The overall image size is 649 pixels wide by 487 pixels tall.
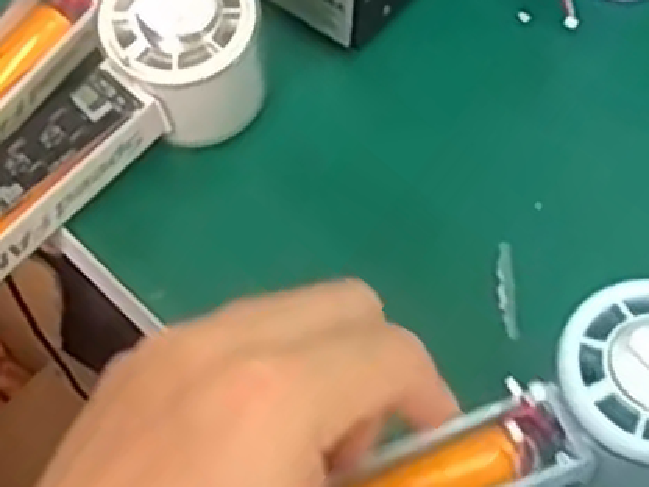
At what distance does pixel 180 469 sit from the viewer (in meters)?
0.277

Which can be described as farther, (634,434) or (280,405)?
(634,434)

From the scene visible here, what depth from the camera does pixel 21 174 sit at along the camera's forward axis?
38.2cm

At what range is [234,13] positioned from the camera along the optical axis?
15.45 inches

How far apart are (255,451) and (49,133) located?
0.537 ft

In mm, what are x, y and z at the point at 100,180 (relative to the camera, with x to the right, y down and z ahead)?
(-83, -23, 408)

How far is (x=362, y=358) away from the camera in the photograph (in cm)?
30.2

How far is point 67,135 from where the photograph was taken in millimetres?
388

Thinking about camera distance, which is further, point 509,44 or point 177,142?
point 509,44

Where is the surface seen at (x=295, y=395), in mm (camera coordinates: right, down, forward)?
(-7, 39, 285)

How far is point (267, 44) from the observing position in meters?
0.453

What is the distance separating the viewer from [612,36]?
0.475 meters

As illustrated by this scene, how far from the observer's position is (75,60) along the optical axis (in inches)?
16.79

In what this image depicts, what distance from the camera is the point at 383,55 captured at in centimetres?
46.2

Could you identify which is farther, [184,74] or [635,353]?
[184,74]

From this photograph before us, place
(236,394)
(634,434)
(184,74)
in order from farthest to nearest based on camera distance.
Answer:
(184,74)
(634,434)
(236,394)

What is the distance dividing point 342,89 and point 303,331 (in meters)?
0.178

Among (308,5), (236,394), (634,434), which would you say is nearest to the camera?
(236,394)

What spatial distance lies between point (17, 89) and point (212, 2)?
0.081 metres

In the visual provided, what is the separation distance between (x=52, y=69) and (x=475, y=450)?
0.212 meters

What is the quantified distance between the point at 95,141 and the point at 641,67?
0.771 feet

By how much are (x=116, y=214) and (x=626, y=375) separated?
0.197 m

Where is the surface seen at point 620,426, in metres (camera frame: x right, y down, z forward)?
(0.086, 0.053, 0.325)
